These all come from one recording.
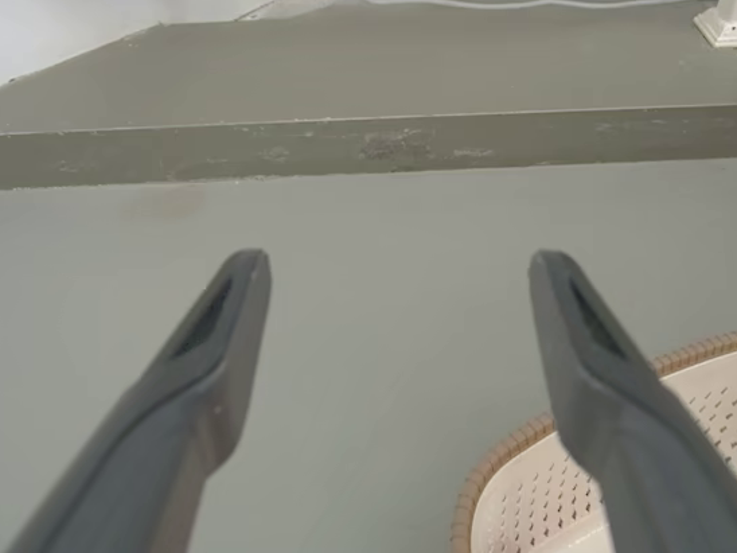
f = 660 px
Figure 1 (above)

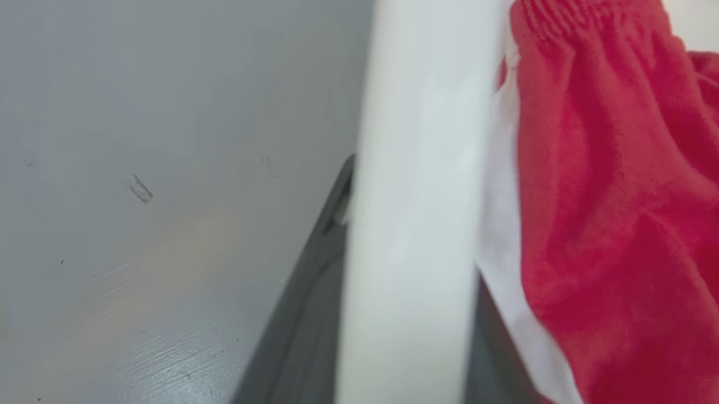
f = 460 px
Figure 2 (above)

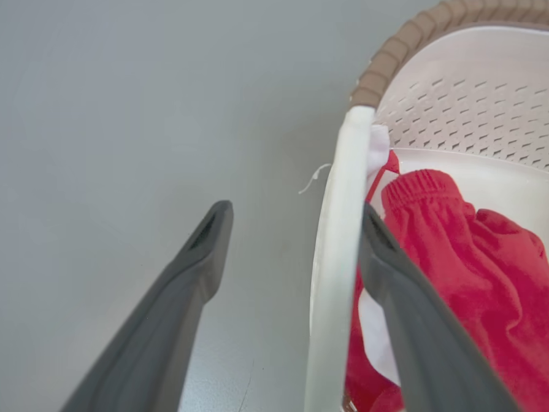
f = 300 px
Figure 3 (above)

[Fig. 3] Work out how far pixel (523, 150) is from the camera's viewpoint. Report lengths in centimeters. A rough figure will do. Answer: 20cm
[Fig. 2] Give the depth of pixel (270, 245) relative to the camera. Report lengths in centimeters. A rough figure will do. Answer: 37cm
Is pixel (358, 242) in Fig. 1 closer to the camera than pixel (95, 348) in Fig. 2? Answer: no
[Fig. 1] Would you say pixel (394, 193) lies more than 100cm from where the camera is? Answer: no
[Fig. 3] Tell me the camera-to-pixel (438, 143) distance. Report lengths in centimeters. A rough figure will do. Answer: 20cm
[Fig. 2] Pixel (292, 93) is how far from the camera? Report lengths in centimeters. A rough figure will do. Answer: 38cm
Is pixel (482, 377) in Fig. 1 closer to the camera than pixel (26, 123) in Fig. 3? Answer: no
